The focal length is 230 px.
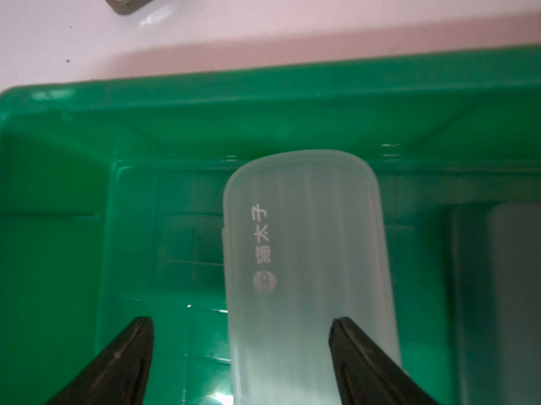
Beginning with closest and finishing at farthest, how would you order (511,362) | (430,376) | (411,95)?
1. (411,95)
2. (511,362)
3. (430,376)

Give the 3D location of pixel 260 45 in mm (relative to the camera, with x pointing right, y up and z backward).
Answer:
(-7, 92, -142)

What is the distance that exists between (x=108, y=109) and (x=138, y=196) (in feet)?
0.223

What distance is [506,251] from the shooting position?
100mm

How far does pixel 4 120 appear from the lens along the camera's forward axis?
0.088 meters

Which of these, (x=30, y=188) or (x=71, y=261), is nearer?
(x=30, y=188)

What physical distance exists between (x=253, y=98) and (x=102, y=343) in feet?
0.541

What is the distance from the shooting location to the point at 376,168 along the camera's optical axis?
12.6 cm

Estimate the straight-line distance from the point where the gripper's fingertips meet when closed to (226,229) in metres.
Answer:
0.049

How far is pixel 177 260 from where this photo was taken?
0.437ft

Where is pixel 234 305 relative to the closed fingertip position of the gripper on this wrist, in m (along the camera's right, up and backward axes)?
(-0.011, 0.000, -0.024)

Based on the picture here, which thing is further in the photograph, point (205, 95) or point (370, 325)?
point (370, 325)

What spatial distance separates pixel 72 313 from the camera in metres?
0.123

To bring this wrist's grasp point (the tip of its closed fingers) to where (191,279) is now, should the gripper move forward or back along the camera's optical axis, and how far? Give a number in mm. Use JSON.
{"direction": "forward", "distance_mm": 37}

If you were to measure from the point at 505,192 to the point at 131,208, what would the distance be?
20.3 centimetres

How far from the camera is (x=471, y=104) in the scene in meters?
0.077

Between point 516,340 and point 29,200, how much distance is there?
22.0 cm

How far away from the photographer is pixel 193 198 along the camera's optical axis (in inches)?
5.30

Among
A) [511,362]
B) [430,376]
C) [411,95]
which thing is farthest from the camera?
[430,376]

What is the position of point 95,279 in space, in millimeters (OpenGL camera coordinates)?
(-112, -46, -135)

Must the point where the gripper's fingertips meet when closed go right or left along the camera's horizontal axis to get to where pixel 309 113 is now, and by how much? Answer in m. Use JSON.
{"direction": "right", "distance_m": 0.022}

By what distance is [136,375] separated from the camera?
80 mm

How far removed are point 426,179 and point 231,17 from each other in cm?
14.7

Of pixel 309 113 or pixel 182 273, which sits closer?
pixel 309 113

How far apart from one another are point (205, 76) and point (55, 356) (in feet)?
0.521

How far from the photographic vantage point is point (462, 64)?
71 mm

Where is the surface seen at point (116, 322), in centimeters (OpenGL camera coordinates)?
(-9.7, -7.1, -13.4)
